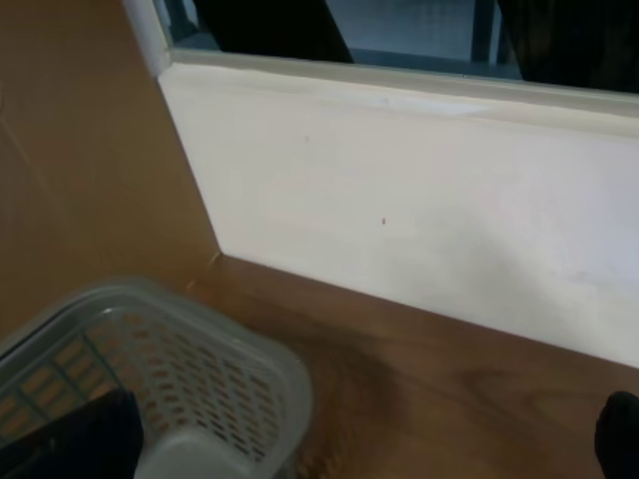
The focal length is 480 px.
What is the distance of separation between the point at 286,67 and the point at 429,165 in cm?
22.8

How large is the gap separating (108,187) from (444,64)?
1.586 ft

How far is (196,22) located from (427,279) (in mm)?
501

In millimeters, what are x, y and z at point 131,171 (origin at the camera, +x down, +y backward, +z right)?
(-99, -732, -272)

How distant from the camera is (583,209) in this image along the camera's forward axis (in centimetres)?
53.7

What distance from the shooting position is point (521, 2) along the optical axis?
474 millimetres

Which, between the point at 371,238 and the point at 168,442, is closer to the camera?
the point at 168,442

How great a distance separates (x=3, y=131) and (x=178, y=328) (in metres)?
0.302

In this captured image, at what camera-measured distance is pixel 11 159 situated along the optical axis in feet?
1.906

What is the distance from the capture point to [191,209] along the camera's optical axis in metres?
0.868

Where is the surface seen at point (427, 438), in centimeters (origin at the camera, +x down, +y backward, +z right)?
(26.5, -62.6, 14.5)

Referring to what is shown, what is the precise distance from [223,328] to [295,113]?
32.5 cm

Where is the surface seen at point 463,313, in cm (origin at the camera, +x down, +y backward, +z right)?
(11.9, -75.2, 23.2)

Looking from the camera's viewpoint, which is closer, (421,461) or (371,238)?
(421,461)

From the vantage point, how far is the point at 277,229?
83.3 cm

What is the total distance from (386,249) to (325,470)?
0.323 metres

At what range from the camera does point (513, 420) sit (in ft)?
2.050

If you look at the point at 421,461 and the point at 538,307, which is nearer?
the point at 421,461

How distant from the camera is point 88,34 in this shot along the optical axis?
24.51 inches

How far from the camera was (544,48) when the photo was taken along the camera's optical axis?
491 mm

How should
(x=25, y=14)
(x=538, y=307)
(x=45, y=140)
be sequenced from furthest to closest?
(x=538, y=307)
(x=45, y=140)
(x=25, y=14)

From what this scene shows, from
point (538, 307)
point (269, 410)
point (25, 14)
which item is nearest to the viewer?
point (269, 410)

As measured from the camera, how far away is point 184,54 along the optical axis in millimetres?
720
